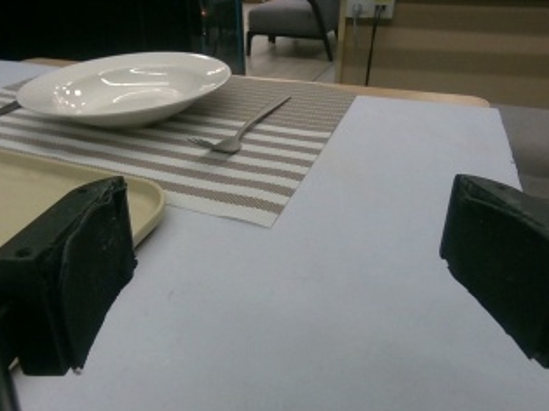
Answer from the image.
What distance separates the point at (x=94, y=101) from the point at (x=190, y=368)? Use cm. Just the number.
35.6
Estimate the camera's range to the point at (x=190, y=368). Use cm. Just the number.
16.0
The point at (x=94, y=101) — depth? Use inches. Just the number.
16.4
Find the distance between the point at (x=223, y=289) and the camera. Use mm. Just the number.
196
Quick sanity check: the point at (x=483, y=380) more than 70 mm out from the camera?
yes
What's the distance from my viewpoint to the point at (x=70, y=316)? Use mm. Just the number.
68
